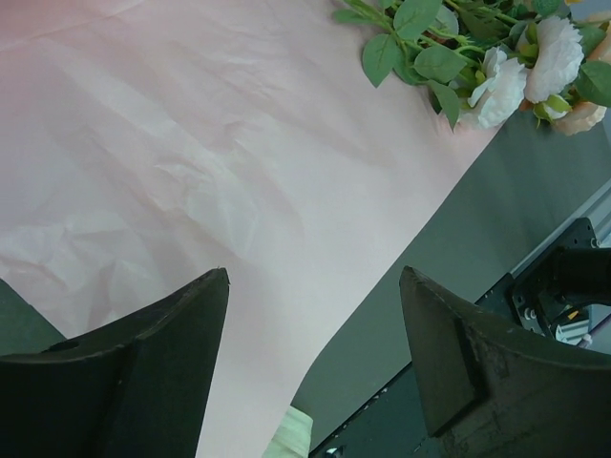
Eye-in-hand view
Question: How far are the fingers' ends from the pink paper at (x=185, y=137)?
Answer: roughly 14.9 cm

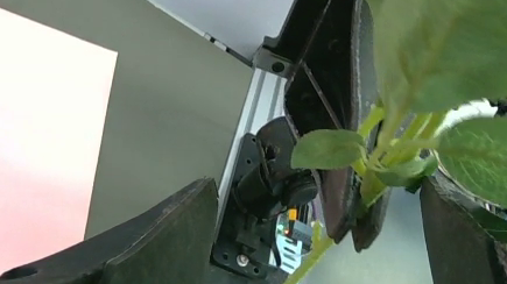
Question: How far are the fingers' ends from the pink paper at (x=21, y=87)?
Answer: roughly 44.0 cm

